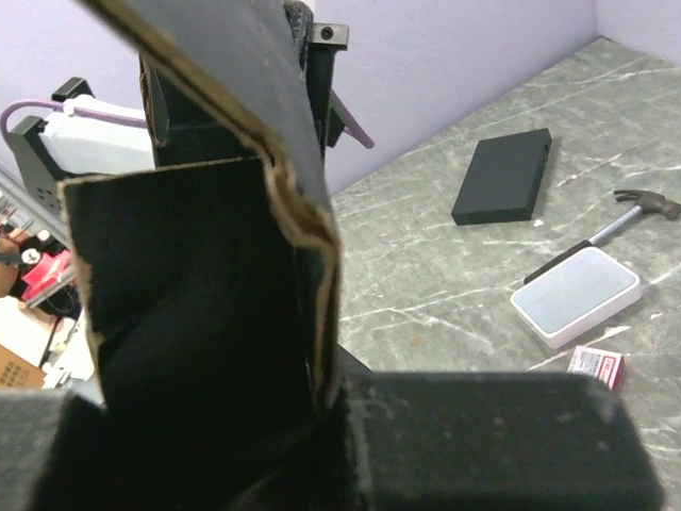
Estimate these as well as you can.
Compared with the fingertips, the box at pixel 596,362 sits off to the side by 11 inches to the right.
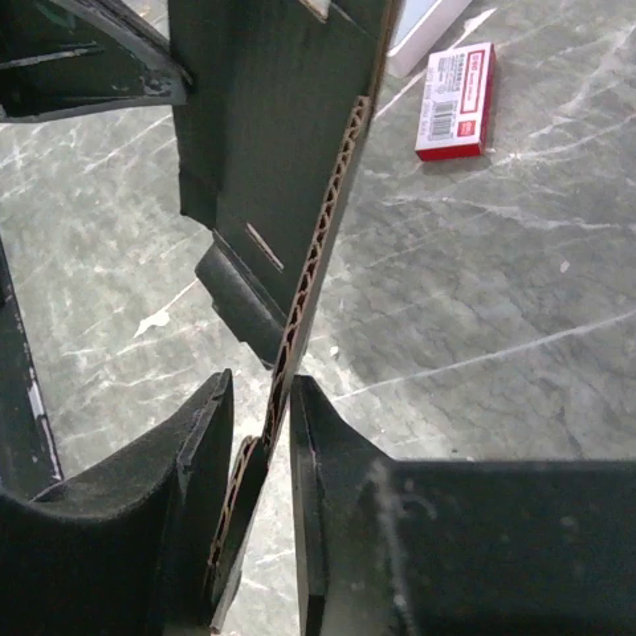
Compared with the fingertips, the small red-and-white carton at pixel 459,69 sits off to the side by 4 inches to the right.
